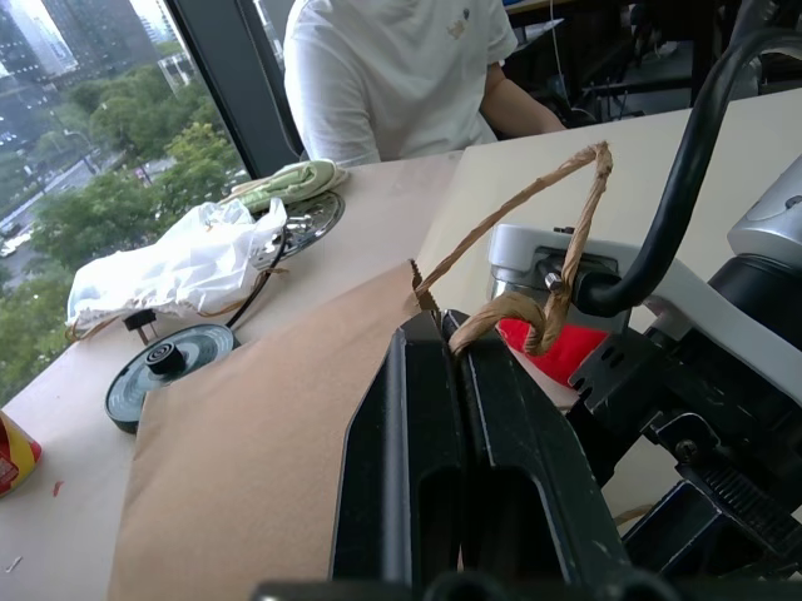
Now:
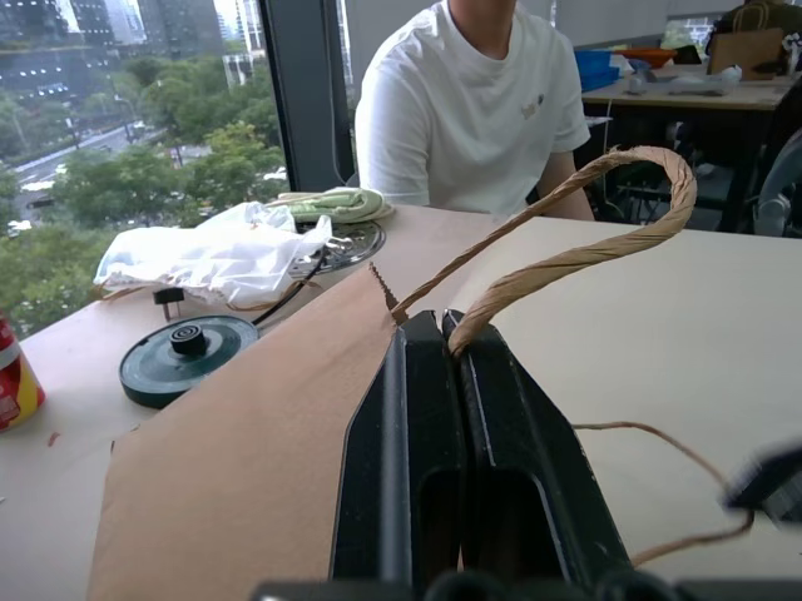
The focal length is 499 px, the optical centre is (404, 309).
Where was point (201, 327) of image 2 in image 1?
[175, 343]
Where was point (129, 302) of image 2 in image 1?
[106, 335]
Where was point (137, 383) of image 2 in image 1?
[124, 414]
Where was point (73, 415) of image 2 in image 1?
[69, 459]
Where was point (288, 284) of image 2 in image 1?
[255, 277]
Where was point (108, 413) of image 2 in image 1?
[101, 450]
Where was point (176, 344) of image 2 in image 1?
[153, 366]
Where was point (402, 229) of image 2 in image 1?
[360, 191]
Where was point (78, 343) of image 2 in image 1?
[65, 388]
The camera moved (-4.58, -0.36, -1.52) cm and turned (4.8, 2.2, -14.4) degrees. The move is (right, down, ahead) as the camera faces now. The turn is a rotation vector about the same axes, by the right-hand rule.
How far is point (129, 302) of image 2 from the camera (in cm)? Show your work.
Same point in image 1: (106, 335)
Lens distortion: small
Corrected for the turn = (106, 335) rotated by (-4.8, -2.2, 14.4) degrees = (77, 298)
Disparity in x = 77 - 129 = -52 px
Pixels from centre = 77 - 404 = -327 px
Depth = (focal length · move right - pixels from centre · move ahead) / disparity = (499 · (-4.58) - (-327) · (-1.52)) / (-52) = (-2285.42 - 497.04) / (-52) = -2782.46 / (-52) = 53.5 cm
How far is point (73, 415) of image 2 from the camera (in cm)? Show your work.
Same point in image 1: (69, 459)
Lens distortion: small
Corrected for the turn = (69, 459) rotated by (-4.8, -2.2, 14.4) degrees = (-1, 414)
Disparity in x = -1 - 73 = -74 px
Pixels from centre = -1 - 404 = -405 px
Depth = (focal length · move right - pixels from centre · move ahead) / disparity = (499 · (-4.58) - (-405) · (-1.52)) / (-74) = (-2285.42 - 615.6) / (-74) = -2901.02 / (-74) = 39.2 cm
